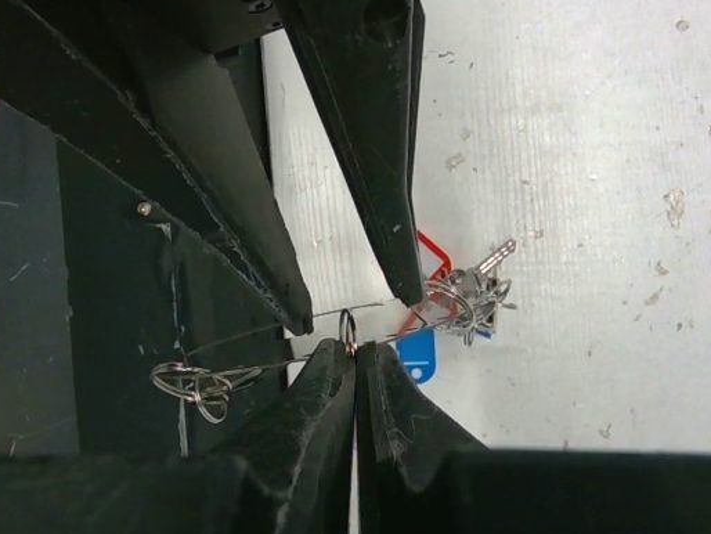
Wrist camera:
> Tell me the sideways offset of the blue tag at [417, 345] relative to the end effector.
right by 1.3 inches
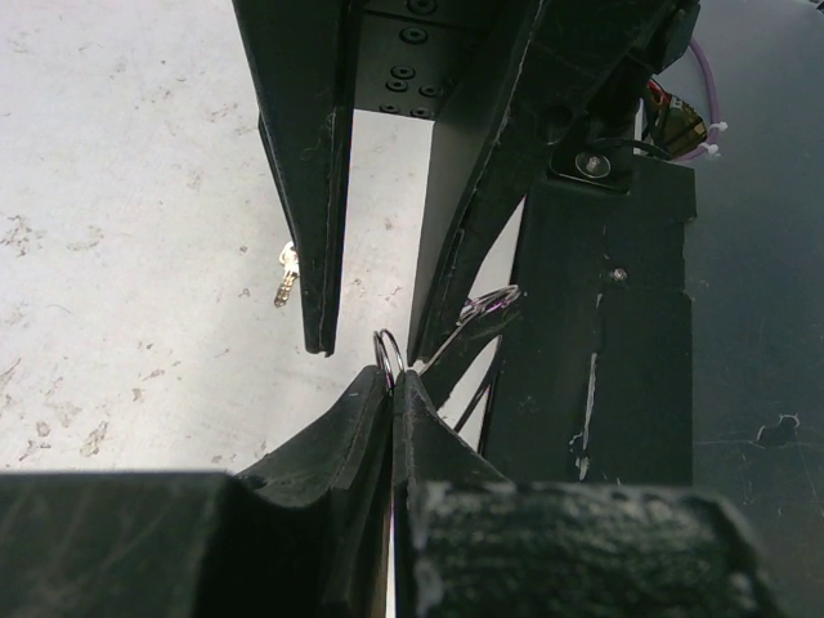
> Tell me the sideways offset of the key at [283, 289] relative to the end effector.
left by 3.4 inches
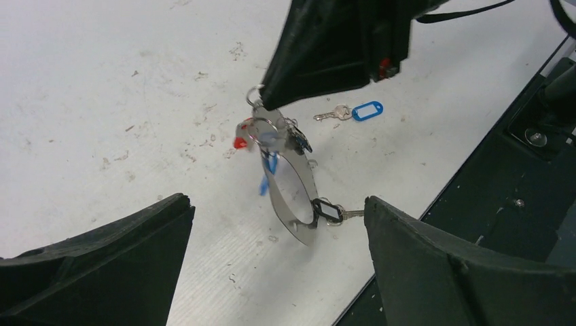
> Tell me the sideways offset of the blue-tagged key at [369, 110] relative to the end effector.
right by 4.7 inches
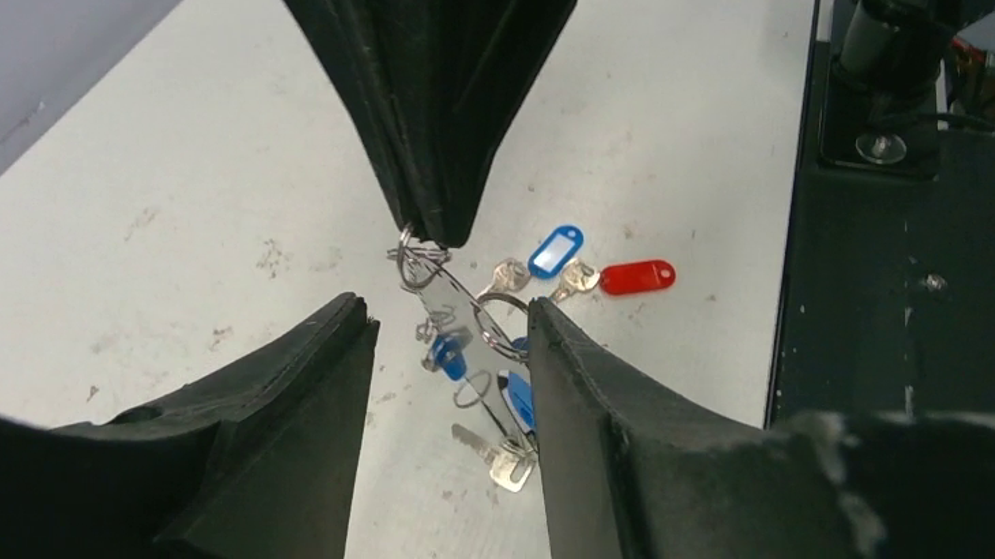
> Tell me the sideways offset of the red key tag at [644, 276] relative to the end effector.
right by 4.7 inches
